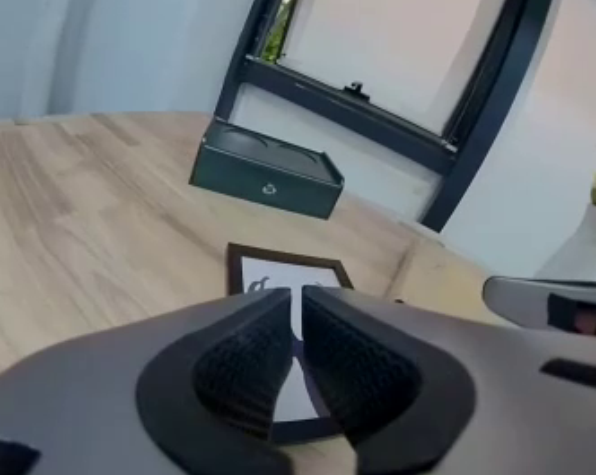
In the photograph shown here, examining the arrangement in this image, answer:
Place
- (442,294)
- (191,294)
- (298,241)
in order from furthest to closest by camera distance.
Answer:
(298,241) → (442,294) → (191,294)

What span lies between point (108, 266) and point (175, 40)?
2.552ft

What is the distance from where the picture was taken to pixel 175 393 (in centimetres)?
5.8

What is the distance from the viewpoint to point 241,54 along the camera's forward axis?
0.844 metres

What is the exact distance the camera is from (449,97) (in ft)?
2.764

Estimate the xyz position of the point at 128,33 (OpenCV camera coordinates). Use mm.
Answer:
(-646, -715, 706)

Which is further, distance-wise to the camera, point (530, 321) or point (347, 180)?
point (347, 180)

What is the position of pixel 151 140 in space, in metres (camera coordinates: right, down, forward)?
(-0.280, -0.172, 0.452)

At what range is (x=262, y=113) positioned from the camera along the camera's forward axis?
0.991 m

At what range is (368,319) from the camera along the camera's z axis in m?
0.091

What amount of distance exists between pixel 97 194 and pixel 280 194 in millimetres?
262

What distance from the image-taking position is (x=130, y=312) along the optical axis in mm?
211

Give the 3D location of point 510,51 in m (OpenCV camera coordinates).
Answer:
(0.642, -0.505, 0.542)

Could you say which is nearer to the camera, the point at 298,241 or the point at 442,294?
the point at 442,294

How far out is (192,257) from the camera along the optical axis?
0.291 meters

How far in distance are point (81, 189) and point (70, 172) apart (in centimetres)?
4.0

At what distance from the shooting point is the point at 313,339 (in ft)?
0.370

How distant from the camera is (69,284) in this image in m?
0.198

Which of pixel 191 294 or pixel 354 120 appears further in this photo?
pixel 354 120

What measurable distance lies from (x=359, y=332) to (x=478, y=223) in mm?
998

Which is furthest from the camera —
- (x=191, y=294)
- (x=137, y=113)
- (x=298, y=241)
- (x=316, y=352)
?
(x=137, y=113)

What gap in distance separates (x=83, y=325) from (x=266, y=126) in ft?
3.210

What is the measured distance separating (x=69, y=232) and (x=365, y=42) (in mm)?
1094
